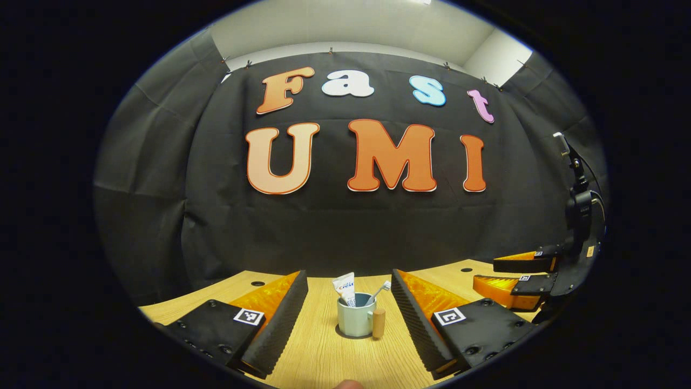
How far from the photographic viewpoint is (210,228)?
1.766 feet

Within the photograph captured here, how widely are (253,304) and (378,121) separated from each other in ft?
2.367

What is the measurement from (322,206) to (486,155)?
2.881ft

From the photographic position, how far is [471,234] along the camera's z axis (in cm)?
67.1

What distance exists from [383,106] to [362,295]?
77.6cm

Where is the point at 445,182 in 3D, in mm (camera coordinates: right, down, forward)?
(424, -82, 648)

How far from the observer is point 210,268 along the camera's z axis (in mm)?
516

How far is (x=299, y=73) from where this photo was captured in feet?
2.102

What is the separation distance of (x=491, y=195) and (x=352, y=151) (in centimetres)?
76.3

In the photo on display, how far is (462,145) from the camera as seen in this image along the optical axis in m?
0.651

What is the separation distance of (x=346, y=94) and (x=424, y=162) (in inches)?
18.88

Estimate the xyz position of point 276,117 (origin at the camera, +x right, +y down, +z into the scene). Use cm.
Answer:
(-30.0, -39.8, 62.2)

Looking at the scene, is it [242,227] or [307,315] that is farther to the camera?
[242,227]

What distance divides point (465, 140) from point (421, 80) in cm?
42.6

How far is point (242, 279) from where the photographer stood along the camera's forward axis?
0.545 metres

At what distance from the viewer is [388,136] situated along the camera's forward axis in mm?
625

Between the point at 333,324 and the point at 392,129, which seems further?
the point at 392,129

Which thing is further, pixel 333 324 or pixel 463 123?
pixel 463 123

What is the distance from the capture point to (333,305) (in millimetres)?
422

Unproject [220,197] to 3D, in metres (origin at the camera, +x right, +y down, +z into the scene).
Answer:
(-0.511, -0.009, 0.570)

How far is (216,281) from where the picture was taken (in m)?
0.515
